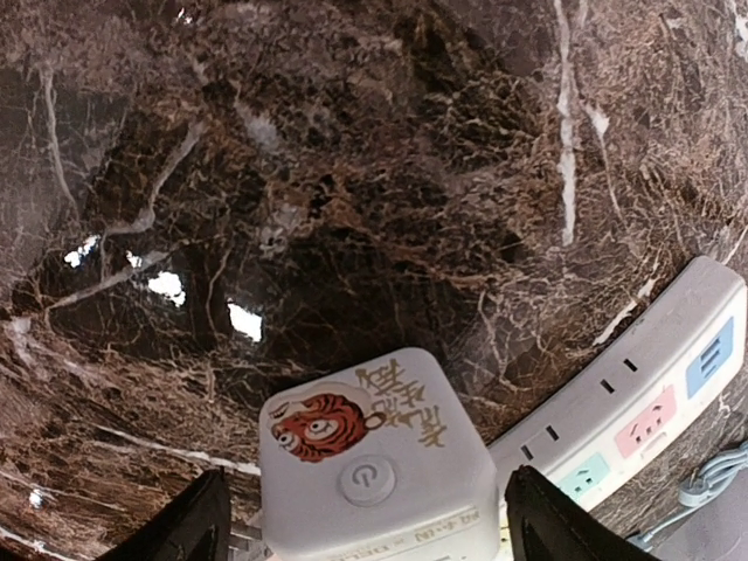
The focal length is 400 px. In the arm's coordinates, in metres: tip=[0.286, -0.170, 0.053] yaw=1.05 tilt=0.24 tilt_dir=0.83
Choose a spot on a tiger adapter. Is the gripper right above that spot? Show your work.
Tiger adapter: at (378, 466)
Spot straight below the gripper: (373, 494)
Gap right in the picture ≈ 0.001 m
Gap up in the picture ≈ 0.014 m
Picture right, in the arm's axes = (cos(yaw), sin(yaw)) = (cos(1.05), sin(1.05)) = (0.498, 0.867)
Picture up, in the arm's axes = (-sin(yaw), cos(yaw)) = (-0.867, 0.498)
Move = gap right × picture right + gap up × picture up = 0.001 × (0.498, 0.867) + 0.014 × (-0.867, 0.498) = (-0.012, 0.008) m
New position = tip + move = (0.286, -0.170) + (-0.012, 0.008) = (0.274, -0.162) m
Distance to move = √((-0.012)² + 0.008²) = 0.014 m
Lined up (within 0.02 m)? 0.014 < 0.02, so yes
